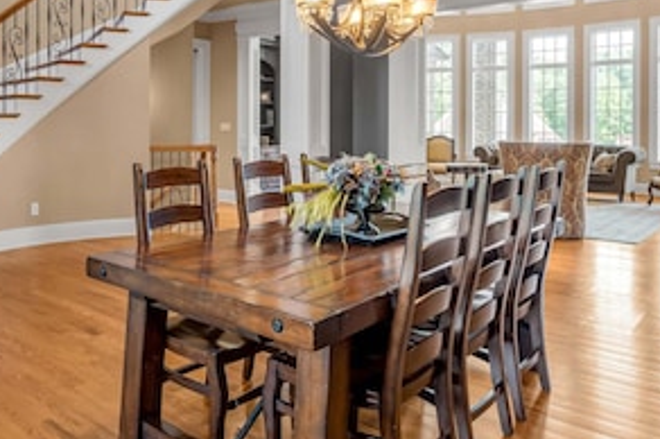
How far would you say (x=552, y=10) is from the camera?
1124 centimetres

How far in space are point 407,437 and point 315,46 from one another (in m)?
3.38

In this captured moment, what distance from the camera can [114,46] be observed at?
5811mm

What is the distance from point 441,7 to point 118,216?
4444 millimetres

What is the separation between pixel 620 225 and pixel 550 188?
5.53 metres

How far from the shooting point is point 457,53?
12200mm

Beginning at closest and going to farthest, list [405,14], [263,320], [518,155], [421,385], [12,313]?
[263,320] → [421,385] → [405,14] → [12,313] → [518,155]

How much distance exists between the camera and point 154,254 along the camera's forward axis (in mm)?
2252

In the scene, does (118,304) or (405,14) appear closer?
(405,14)

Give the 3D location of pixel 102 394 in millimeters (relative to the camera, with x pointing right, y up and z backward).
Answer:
(-1014, -761, -2826)

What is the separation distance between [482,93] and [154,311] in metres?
10.8

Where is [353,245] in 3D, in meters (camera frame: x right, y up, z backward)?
(0.08, -0.09, -2.53)

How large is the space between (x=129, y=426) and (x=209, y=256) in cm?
66

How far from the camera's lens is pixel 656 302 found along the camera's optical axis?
4.75 metres

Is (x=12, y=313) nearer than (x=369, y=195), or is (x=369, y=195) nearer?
(x=369, y=195)

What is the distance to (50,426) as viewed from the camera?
253cm

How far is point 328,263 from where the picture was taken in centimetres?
223

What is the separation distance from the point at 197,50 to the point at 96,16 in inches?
109

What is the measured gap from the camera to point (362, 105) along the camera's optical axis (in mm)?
5604

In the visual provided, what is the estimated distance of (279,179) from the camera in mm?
3187

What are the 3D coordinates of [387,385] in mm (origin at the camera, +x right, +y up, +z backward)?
(153, -468, -1958)

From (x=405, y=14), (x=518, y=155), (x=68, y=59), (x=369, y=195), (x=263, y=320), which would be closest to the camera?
(x=263, y=320)

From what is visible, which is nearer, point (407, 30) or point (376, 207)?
point (376, 207)
